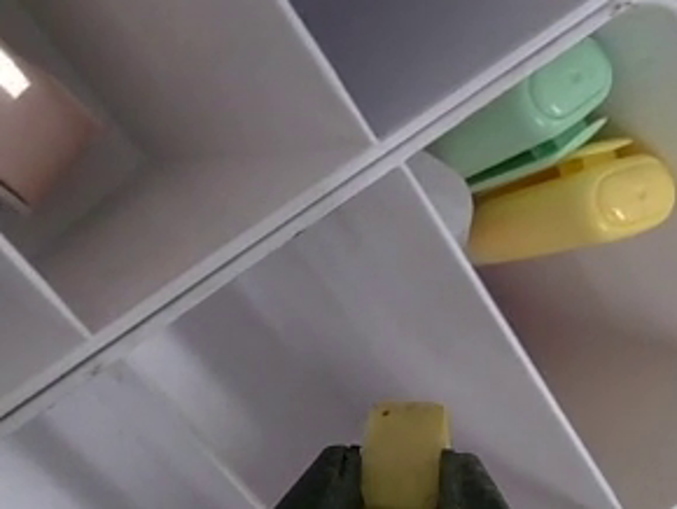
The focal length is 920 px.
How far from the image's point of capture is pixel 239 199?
0.532 feet

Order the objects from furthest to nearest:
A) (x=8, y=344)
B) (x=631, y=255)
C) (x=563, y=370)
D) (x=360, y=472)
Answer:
(x=563, y=370) → (x=631, y=255) → (x=8, y=344) → (x=360, y=472)

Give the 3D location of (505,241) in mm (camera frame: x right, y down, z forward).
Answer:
(35, -3, 192)

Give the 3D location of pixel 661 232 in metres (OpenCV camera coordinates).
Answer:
(0.066, -0.005, 0.182)

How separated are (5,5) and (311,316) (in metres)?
0.10

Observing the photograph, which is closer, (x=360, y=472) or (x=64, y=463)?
(x=360, y=472)

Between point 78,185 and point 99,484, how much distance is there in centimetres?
7.6

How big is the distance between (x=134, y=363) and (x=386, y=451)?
12.1 cm

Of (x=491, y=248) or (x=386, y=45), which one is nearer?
(x=386, y=45)

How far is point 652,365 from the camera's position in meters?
0.20

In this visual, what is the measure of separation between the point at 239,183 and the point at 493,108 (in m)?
0.05

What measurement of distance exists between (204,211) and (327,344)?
0.07 metres

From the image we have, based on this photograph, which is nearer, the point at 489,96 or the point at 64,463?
the point at 489,96

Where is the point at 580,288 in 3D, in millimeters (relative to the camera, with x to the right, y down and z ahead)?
(58, 8, 214)

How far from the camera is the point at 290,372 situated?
0.26 meters

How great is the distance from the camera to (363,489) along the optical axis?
130 mm

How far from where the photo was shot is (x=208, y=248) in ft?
0.49

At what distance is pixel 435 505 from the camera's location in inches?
5.10

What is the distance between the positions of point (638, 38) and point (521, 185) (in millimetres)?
39

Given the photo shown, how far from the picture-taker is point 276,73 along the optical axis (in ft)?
0.50

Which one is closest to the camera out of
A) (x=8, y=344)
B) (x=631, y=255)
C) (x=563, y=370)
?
(x=8, y=344)

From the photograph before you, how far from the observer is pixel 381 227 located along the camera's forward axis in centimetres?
16.6

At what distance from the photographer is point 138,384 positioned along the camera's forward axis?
24.2cm
